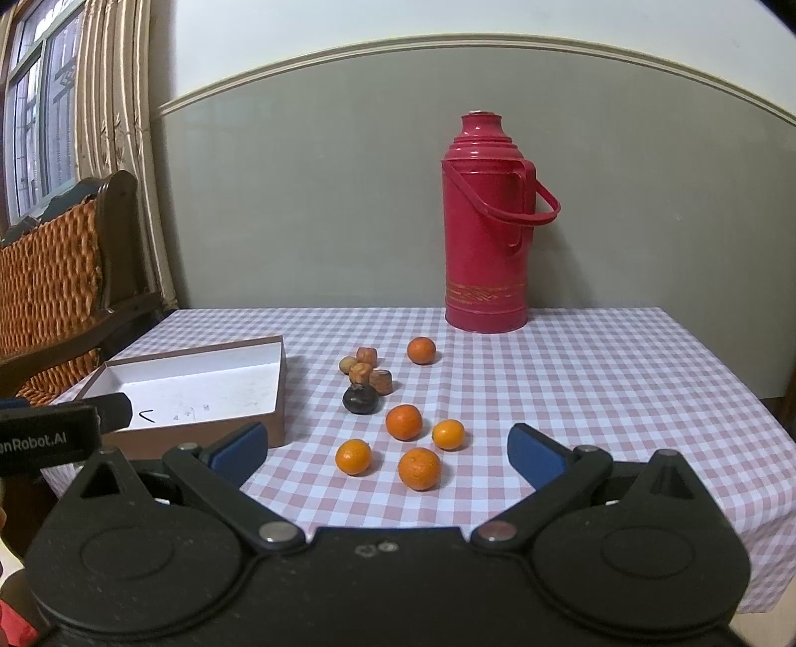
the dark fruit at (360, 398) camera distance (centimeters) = 43
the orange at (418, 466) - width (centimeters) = 4
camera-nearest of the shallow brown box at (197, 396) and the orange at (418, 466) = orange
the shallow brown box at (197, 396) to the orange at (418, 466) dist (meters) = 0.35
